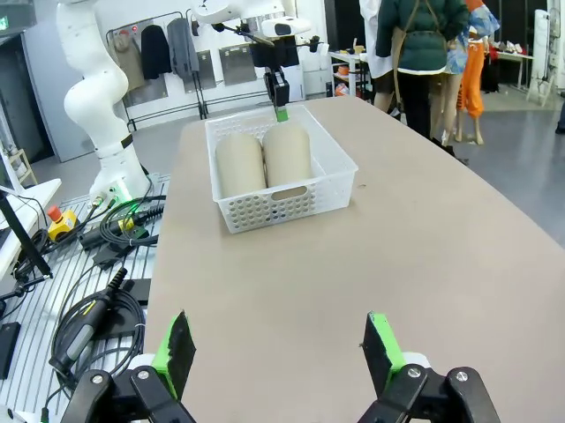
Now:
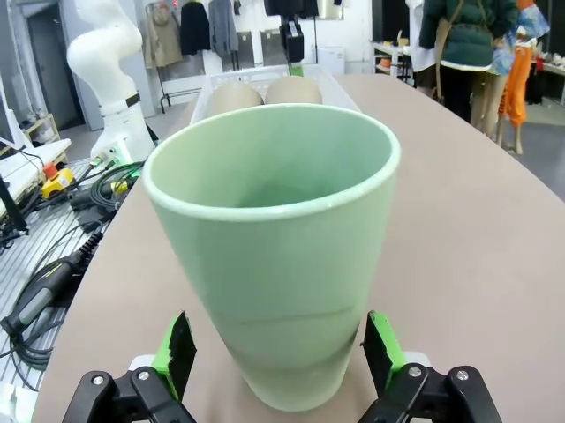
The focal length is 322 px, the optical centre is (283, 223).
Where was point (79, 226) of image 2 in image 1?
[96, 265]
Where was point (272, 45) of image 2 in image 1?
[231, 61]
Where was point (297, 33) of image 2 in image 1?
[283, 83]
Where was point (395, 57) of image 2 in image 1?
[352, 65]
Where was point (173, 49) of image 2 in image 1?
[135, 75]
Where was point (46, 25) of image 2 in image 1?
[8, 58]
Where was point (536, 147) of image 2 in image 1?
[495, 135]
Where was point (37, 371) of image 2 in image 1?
hidden
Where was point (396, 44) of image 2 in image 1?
[353, 52]
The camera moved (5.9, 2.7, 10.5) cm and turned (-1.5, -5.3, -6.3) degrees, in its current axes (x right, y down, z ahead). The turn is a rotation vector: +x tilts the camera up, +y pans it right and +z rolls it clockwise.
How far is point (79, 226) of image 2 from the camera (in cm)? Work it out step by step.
In image 1: (96, 265)
Lens distortion: too large to triangulate
Depth by eye ≈ 59.8 cm
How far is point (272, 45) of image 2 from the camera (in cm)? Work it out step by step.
In image 1: (231, 61)
Lens distortion: too large to triangulate
Depth by eye ≈ 347.5 cm
